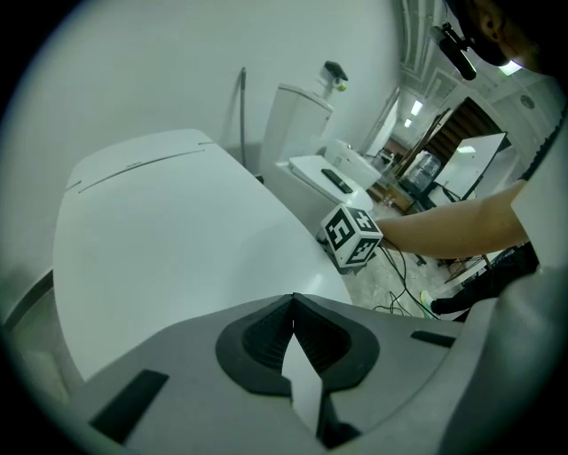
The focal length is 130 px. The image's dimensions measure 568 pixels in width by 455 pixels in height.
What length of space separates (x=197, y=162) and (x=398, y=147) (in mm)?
5779

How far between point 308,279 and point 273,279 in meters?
0.050

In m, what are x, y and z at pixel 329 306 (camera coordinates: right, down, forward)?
(0.030, 0.056, 0.084)

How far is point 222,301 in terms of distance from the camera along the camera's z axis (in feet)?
0.405

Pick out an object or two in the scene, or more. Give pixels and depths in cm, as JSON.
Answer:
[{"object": "lid", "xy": [177, 230], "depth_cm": 14.7}]

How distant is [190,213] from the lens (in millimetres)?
169

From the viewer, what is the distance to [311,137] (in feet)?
2.134

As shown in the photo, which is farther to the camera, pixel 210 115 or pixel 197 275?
pixel 210 115

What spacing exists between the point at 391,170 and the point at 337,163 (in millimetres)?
3989

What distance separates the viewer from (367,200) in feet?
2.025

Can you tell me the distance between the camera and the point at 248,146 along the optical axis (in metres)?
0.793

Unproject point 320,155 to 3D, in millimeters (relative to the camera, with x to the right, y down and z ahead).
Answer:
(424, -920, 1566)

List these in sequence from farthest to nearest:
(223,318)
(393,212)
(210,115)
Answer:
(393,212) → (210,115) → (223,318)

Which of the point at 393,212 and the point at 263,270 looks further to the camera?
the point at 393,212

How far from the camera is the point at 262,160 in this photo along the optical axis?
649mm

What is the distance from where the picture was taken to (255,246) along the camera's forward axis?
0.179 meters

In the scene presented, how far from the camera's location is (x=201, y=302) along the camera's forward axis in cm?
11.4

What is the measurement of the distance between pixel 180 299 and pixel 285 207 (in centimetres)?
21.2
